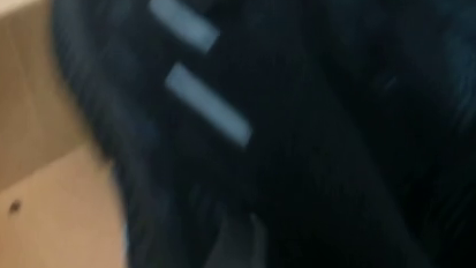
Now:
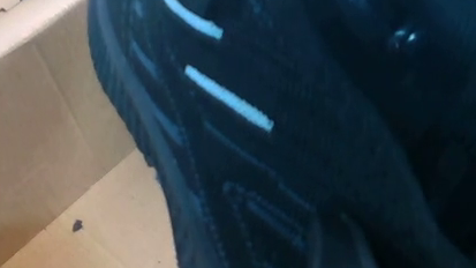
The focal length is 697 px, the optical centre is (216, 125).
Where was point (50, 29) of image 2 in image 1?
[27, 8]
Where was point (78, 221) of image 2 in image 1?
[16, 203]
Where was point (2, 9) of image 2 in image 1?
out of view
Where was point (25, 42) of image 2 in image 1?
[1, 15]
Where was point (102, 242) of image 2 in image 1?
[36, 227]
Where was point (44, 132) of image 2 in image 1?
[0, 107]
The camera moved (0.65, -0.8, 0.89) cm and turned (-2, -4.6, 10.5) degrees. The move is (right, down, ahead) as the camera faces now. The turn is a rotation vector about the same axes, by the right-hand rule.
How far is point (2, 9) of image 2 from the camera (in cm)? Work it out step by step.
Match in image 1: out of view, so can't triangulate
Depth by eye ≈ 53.7 cm
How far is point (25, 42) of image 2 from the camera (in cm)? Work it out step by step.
Match in image 1: (1, 15)
Lens distortion: small
With the camera's turn undone = (1, 15) rotated by (2, 4.6, -10.5) degrees = (42, 28)
Disparity in x = 42 - 25 = 17 px
Pixels from centre = 42 - 216 = -174 px
Depth = (focal length * move right - pixels from centre * move ahead) / disparity = (697 * 0.65 - (-174) * 0.89) / 17 = (453.05 - (-154.86)) / 17 = 607.91 / 17 = 35.8 cm
